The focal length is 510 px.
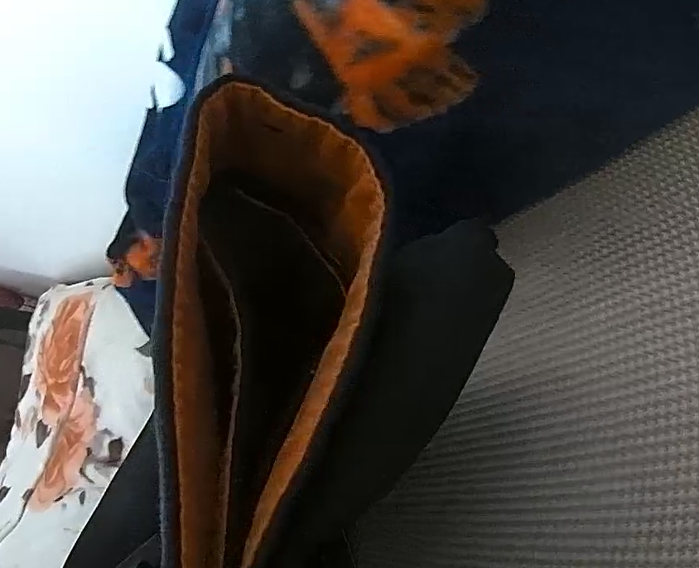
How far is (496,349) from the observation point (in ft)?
0.541

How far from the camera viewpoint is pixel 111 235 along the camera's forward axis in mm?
672

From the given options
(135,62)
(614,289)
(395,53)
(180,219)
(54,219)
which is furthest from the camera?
(54,219)

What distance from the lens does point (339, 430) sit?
0.087 meters

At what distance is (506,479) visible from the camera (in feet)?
0.447

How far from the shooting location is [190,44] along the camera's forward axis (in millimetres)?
346

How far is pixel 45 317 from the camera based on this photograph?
713 mm

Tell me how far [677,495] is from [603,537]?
22 mm

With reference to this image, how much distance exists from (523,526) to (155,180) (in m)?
0.425

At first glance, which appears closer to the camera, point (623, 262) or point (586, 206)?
point (623, 262)

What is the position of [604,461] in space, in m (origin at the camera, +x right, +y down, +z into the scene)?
(0.066, 0.040, 0.111)

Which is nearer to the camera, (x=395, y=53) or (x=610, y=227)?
(x=610, y=227)

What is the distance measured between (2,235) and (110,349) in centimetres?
32.6

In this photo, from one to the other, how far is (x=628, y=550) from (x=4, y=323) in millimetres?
999

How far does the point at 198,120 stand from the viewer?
8.8 cm

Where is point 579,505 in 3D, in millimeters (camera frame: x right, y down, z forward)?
(61, 51, 111)

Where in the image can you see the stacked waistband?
(196, 420)

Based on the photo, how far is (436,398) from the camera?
3.79 inches
